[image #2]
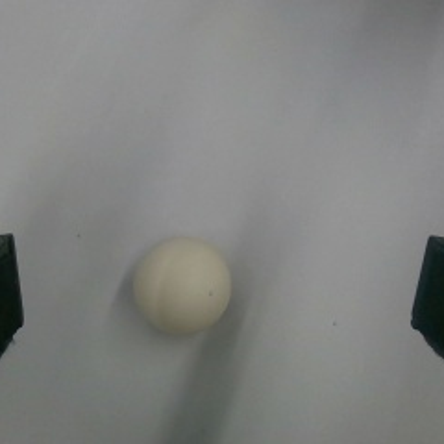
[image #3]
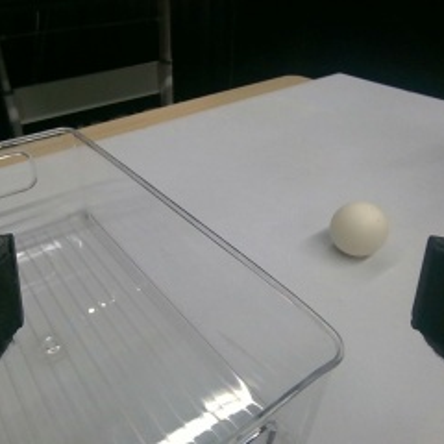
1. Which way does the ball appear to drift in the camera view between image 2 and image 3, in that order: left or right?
Right
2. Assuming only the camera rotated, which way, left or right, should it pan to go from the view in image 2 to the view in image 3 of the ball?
Left
